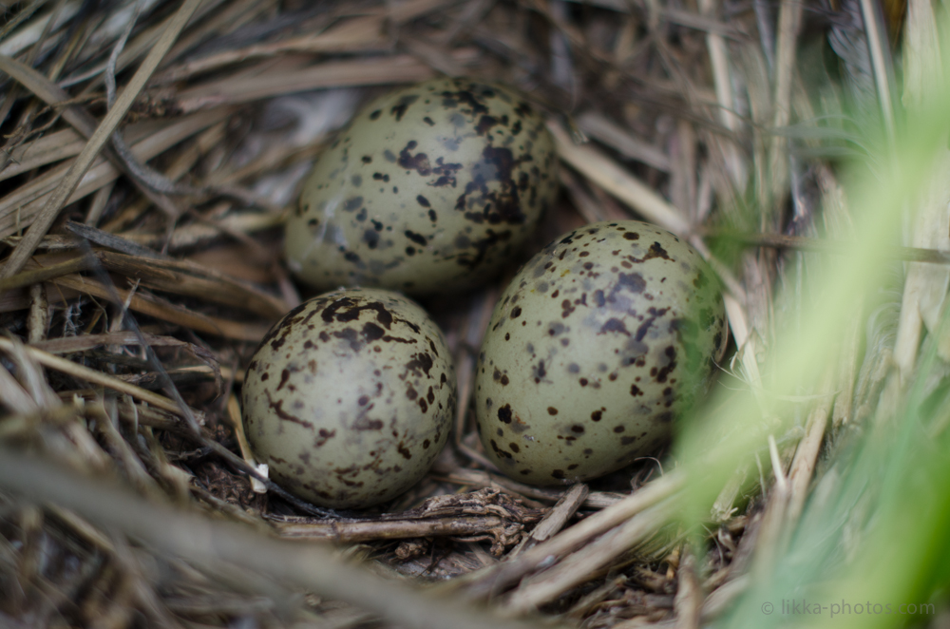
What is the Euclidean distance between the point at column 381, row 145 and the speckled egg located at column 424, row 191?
0.4 inches

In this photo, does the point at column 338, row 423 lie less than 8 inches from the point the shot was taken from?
Yes

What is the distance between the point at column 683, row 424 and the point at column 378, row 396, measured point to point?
1.7 inches

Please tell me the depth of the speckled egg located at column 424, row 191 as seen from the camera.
4.3 inches

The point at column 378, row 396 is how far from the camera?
3.7 inches

